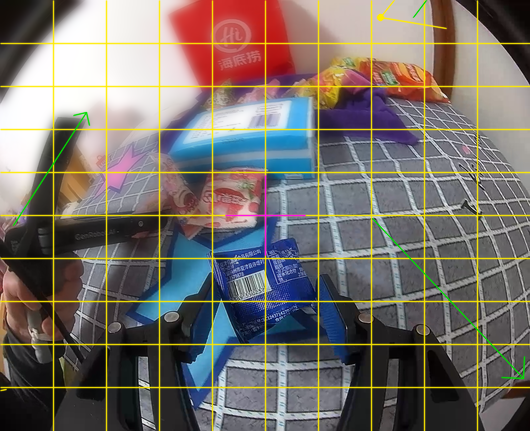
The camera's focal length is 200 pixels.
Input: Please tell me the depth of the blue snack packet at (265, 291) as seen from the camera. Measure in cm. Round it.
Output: 10 cm
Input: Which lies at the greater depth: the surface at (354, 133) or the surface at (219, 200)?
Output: the surface at (354, 133)
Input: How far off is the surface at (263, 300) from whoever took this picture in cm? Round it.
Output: 10 cm
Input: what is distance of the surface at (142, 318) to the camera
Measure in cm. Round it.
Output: 15 cm
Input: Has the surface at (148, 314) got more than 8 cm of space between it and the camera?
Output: yes
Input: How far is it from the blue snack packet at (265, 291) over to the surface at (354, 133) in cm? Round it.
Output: 23 cm
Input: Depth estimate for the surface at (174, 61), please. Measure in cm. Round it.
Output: 40 cm
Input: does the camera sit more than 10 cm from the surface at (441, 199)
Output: yes
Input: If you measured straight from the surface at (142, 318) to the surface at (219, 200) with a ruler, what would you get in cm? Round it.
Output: 13 cm
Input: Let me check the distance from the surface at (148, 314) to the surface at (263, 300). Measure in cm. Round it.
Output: 12 cm
